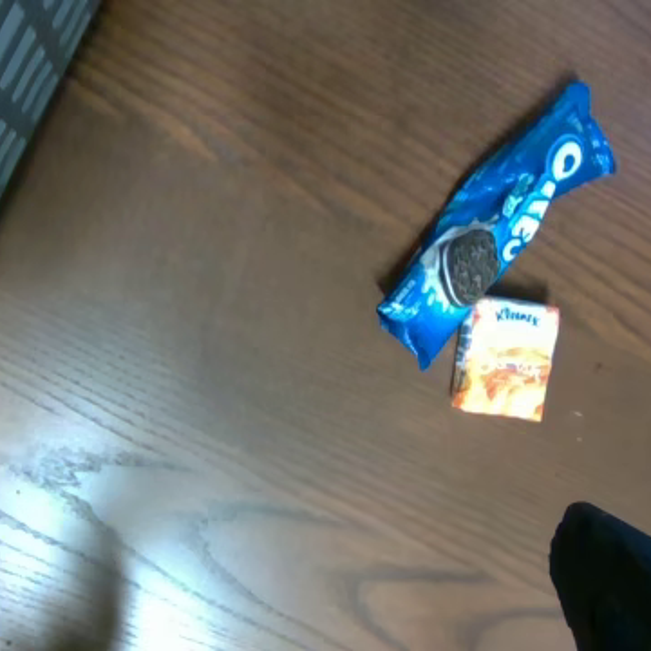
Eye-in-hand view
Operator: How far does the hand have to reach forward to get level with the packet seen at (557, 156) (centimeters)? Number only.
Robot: 27.7
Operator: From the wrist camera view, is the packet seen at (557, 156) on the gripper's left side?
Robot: no
